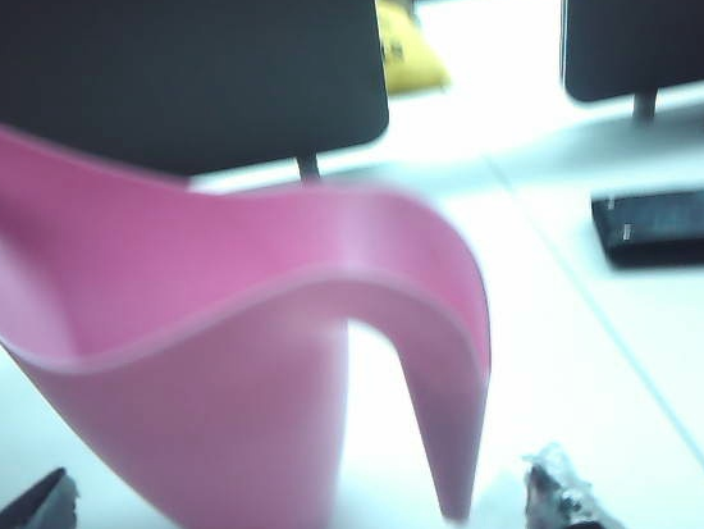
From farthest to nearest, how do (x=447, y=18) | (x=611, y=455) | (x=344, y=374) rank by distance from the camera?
(x=447, y=18)
(x=611, y=455)
(x=344, y=374)

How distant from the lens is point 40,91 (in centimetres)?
55.1

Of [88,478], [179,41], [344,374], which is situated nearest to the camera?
[344,374]

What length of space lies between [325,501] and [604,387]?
0.193 m

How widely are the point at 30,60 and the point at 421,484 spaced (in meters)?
0.502

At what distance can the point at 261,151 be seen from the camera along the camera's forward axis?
24.34 inches

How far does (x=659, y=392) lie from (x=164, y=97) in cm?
49.3

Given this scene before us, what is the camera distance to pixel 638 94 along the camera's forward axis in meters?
0.655

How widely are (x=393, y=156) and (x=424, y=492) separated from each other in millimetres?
437

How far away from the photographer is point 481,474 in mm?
339

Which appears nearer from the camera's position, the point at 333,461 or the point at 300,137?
the point at 333,461

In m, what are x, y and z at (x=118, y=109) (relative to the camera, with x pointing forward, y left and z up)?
(0.571, 0.229, 0.152)

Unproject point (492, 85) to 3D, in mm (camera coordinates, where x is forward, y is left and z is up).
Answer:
(820, -199, 255)

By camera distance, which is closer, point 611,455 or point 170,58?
point 611,455

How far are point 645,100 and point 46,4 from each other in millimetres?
633

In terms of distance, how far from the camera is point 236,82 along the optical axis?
0.573 meters

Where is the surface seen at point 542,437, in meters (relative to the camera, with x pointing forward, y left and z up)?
(0.352, -0.114, -0.103)

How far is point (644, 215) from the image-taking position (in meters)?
0.470

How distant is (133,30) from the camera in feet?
1.753

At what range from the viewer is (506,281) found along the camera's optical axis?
473mm

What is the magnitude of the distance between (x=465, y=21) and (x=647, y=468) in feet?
3.181

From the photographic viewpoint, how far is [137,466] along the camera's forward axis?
233 mm
